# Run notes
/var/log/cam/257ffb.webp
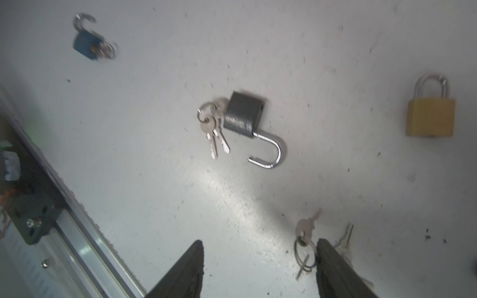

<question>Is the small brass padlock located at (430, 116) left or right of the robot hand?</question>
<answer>right</answer>
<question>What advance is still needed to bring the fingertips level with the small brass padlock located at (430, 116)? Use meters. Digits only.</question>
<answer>0.047</answer>
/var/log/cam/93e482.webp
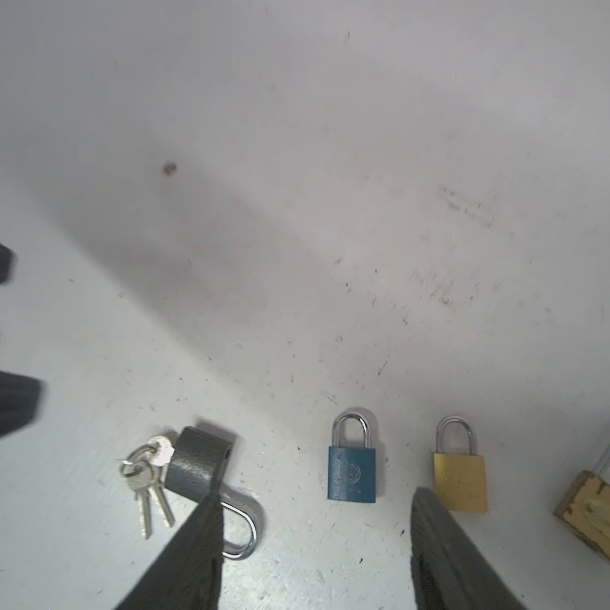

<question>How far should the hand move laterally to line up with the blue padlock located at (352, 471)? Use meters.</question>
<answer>0.023 right</answer>
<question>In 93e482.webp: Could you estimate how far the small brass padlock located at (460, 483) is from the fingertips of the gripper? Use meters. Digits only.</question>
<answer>0.100</answer>
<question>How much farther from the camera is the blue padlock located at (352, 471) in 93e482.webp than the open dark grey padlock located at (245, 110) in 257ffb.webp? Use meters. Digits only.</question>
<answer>0.030</answer>
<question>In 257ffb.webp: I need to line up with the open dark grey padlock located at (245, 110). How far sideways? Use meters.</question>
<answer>0.007 left</answer>
